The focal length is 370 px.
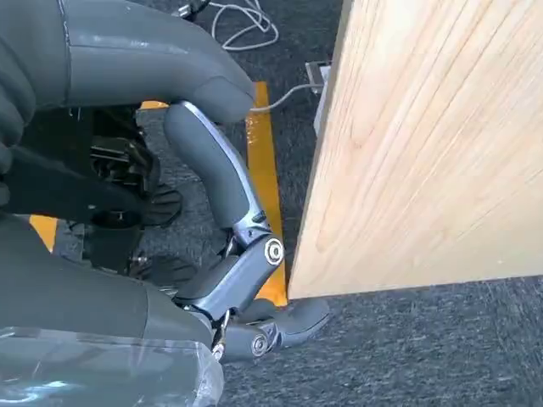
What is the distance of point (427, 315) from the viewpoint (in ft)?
2.359

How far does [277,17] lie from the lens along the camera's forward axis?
1.147 meters

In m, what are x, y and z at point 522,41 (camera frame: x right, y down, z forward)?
(0.151, -0.097, 0.224)

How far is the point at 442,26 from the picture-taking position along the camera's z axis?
0.207m

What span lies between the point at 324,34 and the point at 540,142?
3.036 feet

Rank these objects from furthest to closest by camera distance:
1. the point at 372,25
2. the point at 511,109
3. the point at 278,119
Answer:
the point at 278,119
the point at 511,109
the point at 372,25

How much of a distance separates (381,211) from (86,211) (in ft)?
1.006

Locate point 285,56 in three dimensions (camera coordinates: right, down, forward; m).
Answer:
(0.040, -0.427, 1.066)

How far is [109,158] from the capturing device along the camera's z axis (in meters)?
0.329

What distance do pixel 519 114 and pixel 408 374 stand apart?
0.541 metres

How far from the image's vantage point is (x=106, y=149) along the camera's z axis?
32.4 cm

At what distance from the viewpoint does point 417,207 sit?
414 mm

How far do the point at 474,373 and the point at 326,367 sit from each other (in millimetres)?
271

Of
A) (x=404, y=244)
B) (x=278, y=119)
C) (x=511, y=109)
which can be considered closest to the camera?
(x=511, y=109)

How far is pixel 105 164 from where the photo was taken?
0.332 m

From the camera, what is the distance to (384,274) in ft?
2.103

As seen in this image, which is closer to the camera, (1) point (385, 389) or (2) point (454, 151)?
(2) point (454, 151)

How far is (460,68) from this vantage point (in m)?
0.236

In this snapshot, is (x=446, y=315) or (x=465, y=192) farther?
(x=446, y=315)

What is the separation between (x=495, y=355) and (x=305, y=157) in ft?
1.841

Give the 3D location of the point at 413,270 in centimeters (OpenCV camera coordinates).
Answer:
(24.4, 11.5, 63.7)

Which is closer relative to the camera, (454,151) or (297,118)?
(454,151)

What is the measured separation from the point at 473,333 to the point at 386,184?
1.686 ft
